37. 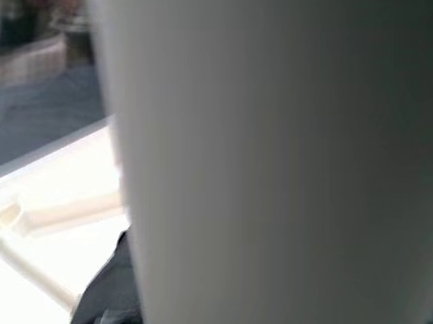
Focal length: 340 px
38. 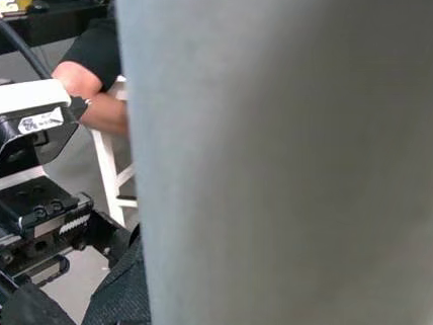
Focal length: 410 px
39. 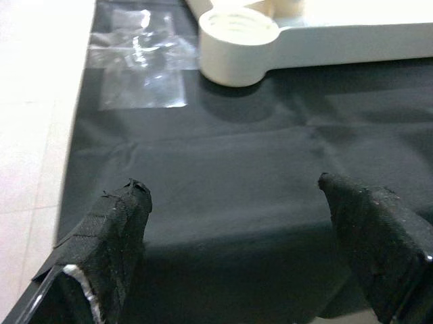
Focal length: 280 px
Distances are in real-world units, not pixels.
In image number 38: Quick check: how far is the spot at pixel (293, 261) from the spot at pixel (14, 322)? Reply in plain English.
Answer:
Around 17.3 cm, point to point.
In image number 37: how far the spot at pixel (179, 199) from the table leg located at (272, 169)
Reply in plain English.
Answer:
I'd say 1.4 cm.
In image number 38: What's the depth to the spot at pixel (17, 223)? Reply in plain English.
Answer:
It's 21.2 cm away.
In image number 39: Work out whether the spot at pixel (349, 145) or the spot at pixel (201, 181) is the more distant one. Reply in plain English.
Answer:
the spot at pixel (349, 145)
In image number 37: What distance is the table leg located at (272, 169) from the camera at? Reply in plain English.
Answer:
Estimated at 4.6 cm.
